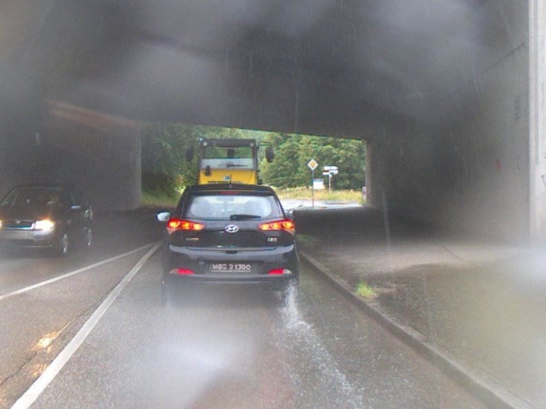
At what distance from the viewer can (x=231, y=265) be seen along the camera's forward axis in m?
12.7

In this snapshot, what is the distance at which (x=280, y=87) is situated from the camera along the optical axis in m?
50.1

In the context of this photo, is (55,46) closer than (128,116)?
Yes

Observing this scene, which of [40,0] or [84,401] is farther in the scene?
[40,0]

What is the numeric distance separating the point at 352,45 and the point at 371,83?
11509 millimetres

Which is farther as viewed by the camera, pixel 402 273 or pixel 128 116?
pixel 128 116

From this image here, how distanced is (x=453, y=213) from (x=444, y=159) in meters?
2.59

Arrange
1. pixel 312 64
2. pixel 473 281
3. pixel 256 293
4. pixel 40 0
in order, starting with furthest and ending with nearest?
pixel 312 64
pixel 40 0
pixel 473 281
pixel 256 293

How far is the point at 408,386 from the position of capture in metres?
7.95

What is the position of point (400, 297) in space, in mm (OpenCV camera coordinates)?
(1516, 1058, 12847)

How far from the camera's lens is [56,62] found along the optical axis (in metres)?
41.4

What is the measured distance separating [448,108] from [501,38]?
8.55 metres

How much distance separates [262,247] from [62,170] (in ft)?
101

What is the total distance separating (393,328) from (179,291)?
9.28 feet

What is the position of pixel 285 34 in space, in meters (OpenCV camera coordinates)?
(0.41, -5.50, 36.28)

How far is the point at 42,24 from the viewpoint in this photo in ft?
119

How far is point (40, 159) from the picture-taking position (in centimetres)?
3875

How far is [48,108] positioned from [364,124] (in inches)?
1077

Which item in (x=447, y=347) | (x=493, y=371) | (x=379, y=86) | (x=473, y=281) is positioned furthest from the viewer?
(x=379, y=86)

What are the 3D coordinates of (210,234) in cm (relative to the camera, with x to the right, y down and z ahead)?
(-74, 34, 1266)

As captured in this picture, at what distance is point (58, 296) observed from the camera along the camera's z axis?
46.0 ft

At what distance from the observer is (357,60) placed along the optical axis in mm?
41872

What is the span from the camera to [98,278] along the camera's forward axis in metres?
16.7
